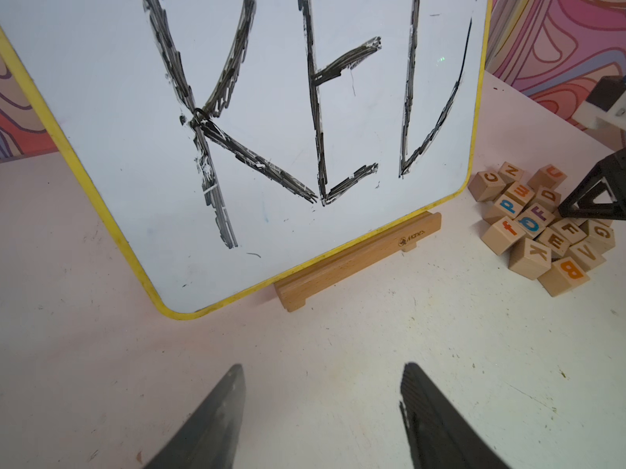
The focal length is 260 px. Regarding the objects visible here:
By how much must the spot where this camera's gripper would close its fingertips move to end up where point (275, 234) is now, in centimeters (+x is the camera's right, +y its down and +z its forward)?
(-3.5, -5.0, 12.5)

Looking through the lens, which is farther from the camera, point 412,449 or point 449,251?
point 449,251

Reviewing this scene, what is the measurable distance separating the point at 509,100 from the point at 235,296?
2.148 ft

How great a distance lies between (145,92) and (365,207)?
0.606 feet

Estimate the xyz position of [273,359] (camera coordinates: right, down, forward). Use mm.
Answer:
(-36, 110, 249)

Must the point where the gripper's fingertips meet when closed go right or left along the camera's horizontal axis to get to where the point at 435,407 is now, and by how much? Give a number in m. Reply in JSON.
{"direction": "right", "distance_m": 0.030}

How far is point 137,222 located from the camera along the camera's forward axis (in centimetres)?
17.4

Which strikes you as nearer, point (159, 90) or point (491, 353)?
point (159, 90)

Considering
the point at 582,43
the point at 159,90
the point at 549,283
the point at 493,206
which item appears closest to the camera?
the point at 159,90

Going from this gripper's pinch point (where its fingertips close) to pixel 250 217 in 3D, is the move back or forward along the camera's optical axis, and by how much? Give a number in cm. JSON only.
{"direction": "forward", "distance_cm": 11.0}

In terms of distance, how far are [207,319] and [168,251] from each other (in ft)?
0.339

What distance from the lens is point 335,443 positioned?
0.705 ft

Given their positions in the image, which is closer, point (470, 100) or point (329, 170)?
point (329, 170)

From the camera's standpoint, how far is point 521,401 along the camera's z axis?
0.235 metres

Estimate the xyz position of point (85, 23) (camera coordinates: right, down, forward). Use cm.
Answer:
(-11.1, -9.7, 13.1)

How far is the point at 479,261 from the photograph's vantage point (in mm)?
317

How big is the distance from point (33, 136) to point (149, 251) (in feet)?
1.285

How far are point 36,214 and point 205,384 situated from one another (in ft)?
0.960

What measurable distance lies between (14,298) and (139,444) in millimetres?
195

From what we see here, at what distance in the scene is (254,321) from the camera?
0.268m

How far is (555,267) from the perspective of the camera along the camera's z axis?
0.284 meters

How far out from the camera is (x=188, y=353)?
24.9 centimetres

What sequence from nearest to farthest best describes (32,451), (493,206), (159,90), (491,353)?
(159,90)
(32,451)
(491,353)
(493,206)

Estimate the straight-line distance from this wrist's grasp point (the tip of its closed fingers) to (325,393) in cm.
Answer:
16.1

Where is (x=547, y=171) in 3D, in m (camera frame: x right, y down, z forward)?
(0.339, -0.085, 0.365)

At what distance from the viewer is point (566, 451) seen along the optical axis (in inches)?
8.47

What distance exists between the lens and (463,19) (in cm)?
22.1
